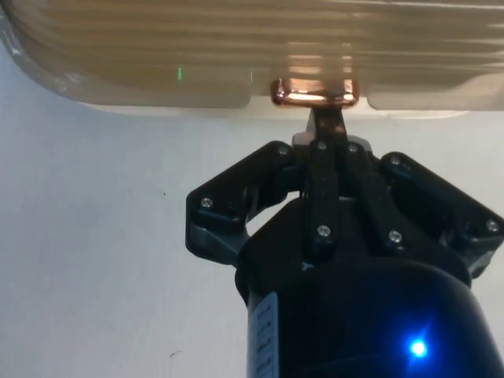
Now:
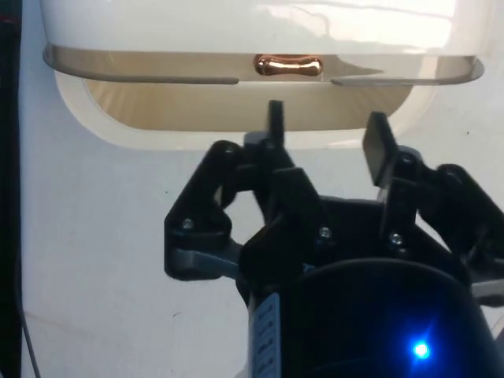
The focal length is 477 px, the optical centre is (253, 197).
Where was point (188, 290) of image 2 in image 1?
[189, 322]
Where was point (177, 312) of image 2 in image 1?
[174, 351]
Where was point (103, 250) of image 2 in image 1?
[82, 268]
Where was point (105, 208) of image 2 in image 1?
[85, 212]
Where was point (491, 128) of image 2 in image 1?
out of view
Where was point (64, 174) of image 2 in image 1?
[33, 166]
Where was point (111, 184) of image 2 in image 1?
[93, 181]
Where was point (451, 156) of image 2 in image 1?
out of view
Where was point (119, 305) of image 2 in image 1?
[101, 339]
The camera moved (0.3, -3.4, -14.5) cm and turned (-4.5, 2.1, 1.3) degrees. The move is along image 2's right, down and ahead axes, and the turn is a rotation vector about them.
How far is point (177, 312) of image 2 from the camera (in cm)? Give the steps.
Same point in image 1: (174, 351)
Lens distortion: small
Without the rotation = (174, 351) rotated by (4.5, -2.1, -1.3) degrees = (161, 313)
Disparity in x = 161 - 177 = -16 px
Pixels from centre = 161 - 253 = -92 px
Depth = (focal length × move right - pixels from centre × move ahead) / disparity = (477 × 0.3 - (-92) × (-14.5)) / (-16) = (143.1 - 1334) / (-16) = -1190.9 / (-16) = 74.4 cm
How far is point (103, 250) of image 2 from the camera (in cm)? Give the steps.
Same point in image 1: (82, 268)
Lens distortion: small
Without the rotation = (82, 268) rotated by (4.5, -2.1, -1.3) degrees = (65, 235)
Disparity in x = 65 - 103 = -38 px
Pixels from centre = 65 - 253 = -188 px
Depth = (focal length × move right - pixels from centre × move ahead) / disparity = (477 × 0.3 - (-188) × (-14.5)) / (-38) = (143.1 - 2726) / (-38) = -2582.9 / (-38) = 68.0 cm
